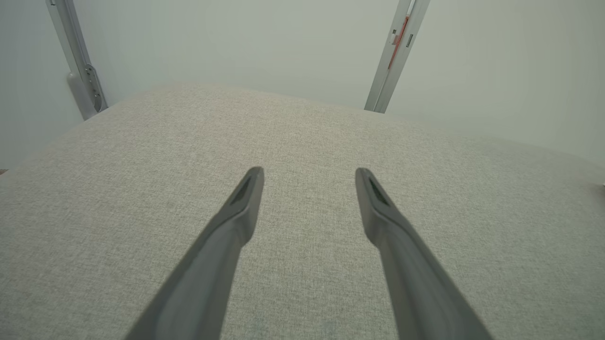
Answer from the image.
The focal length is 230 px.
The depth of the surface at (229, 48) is 28.5 in.
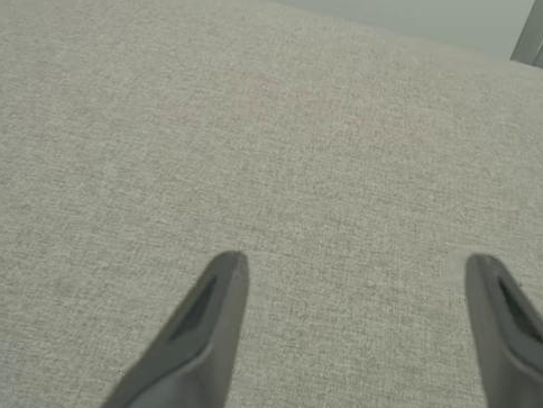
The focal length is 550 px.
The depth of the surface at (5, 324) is 9.1 in.
